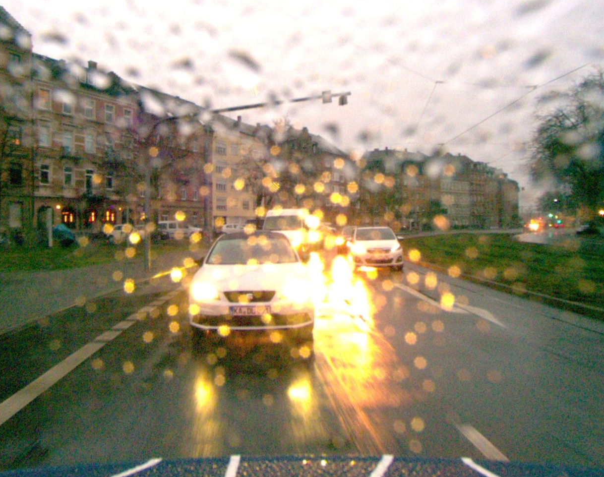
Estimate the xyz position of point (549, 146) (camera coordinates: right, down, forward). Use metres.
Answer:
(23.42, -9.09, 48.13)

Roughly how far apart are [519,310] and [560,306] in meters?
0.63

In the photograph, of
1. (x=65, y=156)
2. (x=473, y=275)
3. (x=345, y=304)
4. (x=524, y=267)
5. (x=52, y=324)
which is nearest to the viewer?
(x=52, y=324)

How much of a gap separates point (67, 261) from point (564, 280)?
17774 millimetres

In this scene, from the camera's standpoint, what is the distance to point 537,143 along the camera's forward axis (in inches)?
1898

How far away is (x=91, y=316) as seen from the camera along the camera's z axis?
8302 millimetres

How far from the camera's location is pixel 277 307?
607cm

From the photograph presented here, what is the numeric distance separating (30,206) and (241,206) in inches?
1352

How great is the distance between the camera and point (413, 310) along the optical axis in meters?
8.96

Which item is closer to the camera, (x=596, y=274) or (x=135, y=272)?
(x=596, y=274)

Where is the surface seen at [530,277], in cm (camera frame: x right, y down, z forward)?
(588, 102, 1312)

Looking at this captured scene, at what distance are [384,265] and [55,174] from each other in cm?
3817

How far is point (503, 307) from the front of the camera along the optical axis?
29.9ft

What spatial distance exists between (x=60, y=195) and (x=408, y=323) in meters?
42.7

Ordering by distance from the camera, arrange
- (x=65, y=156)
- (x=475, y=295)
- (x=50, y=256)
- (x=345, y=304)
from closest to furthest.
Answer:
(x=345, y=304)
(x=475, y=295)
(x=50, y=256)
(x=65, y=156)

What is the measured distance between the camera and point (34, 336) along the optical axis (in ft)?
22.0

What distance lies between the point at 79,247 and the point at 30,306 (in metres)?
19.6

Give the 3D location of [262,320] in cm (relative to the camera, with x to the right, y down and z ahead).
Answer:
(-58, 108, 595)

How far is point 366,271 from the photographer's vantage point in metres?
15.7

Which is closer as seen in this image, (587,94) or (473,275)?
(473,275)

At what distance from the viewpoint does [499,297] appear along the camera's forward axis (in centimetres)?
1021

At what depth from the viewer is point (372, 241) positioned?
621 inches

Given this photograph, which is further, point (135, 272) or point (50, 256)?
point (50, 256)
